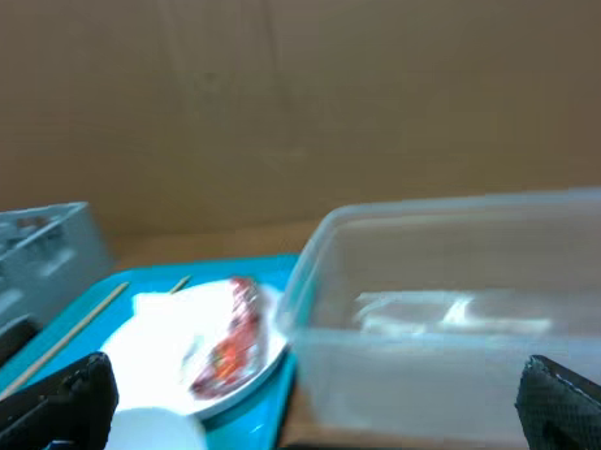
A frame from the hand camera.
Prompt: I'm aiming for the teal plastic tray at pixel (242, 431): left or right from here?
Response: Left, that's it.

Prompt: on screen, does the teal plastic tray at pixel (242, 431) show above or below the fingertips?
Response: The teal plastic tray at pixel (242, 431) appears below the fingertips in the photo.

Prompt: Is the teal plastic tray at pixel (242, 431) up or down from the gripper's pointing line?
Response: You'd move down.

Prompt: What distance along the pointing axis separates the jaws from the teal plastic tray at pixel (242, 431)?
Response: Close to 0.152 meters.

